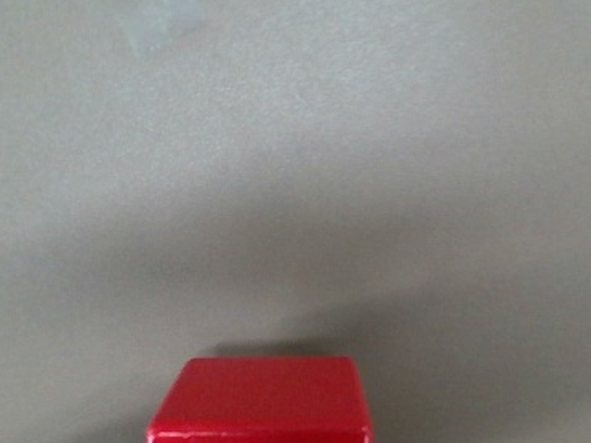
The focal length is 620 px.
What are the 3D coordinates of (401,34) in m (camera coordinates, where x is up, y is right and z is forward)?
(0.056, 0.032, 0.191)

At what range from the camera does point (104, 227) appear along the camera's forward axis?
194 mm

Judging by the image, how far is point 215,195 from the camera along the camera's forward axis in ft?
0.638

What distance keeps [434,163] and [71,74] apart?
11.4 cm

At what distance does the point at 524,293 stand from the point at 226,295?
0.319 feet

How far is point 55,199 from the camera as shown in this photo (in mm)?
193

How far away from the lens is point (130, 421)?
0.201 m

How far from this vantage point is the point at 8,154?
0.191m

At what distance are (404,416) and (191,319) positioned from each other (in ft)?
0.257

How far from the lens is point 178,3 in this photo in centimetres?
18.8

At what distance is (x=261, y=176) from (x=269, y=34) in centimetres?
4.2

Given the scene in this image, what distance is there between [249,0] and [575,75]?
103 millimetres

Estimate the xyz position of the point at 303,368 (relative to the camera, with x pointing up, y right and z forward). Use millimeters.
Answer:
(-41, 2, 169)

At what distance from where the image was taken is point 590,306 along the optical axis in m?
0.202

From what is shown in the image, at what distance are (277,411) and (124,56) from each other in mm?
115

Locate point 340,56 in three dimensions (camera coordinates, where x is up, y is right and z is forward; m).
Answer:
(0.050, 0.014, 0.191)

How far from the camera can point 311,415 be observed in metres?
0.136

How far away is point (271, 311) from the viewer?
199mm
